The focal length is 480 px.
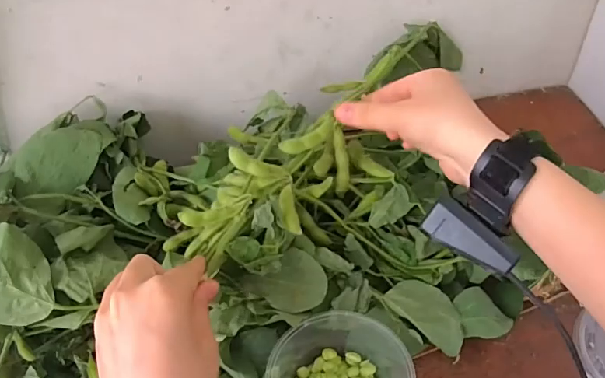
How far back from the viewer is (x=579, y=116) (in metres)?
0.65

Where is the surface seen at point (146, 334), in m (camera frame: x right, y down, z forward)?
(-0.084, 0.074, 0.236)

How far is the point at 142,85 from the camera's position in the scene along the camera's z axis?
47.8 centimetres

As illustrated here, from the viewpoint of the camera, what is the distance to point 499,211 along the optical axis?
0.30 meters

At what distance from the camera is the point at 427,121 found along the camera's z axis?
32.6 cm

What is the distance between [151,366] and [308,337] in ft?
0.69

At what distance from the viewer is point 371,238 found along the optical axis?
425mm

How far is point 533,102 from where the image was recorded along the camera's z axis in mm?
659

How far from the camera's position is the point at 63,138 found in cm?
40.5

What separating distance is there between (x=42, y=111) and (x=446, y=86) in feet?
1.30

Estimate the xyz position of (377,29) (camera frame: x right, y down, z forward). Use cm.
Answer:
(8.3, -18.8, 53.2)

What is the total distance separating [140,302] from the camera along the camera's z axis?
24.5 cm

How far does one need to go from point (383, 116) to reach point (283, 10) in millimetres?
193

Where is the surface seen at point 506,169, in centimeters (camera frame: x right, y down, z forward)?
(12.7, -1.6, 28.3)

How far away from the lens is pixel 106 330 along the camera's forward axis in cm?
24.8
